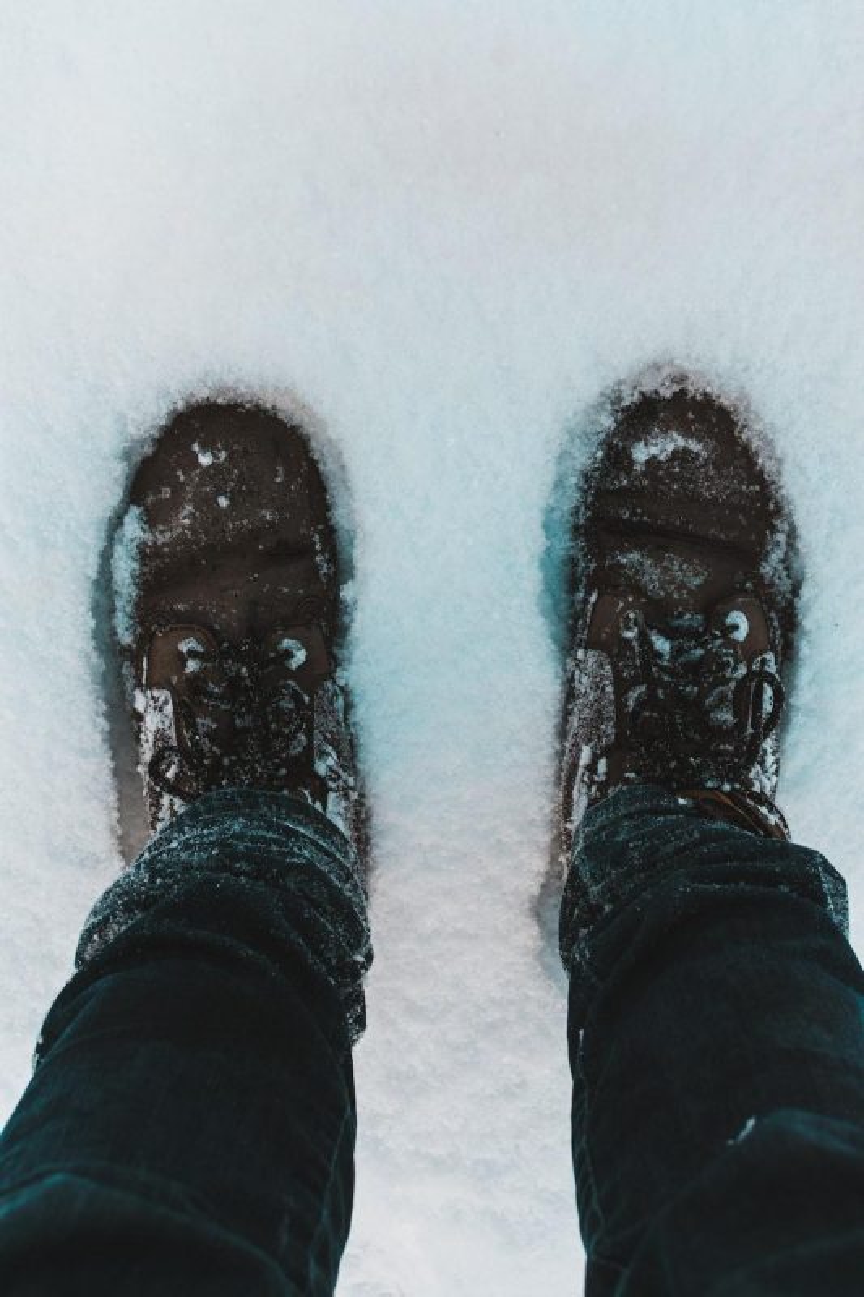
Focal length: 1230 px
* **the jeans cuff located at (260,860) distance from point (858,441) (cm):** 35.3
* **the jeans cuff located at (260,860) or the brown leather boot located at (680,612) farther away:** brown leather boot
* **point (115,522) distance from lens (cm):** 62.5
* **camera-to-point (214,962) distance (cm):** 45.8
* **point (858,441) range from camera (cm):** 60.7
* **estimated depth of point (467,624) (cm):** 62.3
